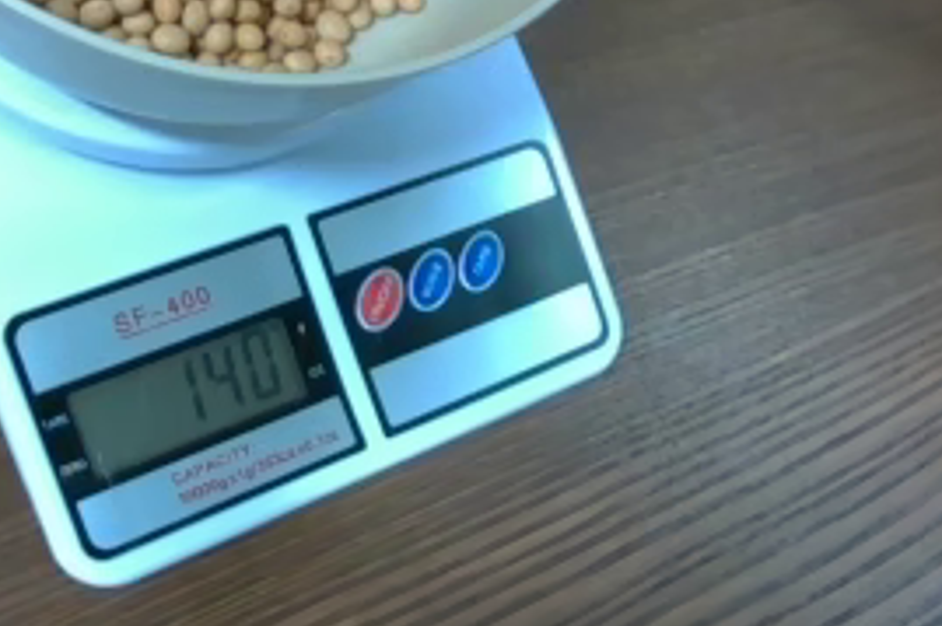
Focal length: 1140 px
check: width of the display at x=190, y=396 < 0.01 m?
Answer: No.
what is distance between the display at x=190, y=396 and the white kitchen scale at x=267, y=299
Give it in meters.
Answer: 0.029 m.
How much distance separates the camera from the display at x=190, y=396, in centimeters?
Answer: 25.4 cm.
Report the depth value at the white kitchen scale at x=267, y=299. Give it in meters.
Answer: 0.262 m.
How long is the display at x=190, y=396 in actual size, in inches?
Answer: 2.0 in.
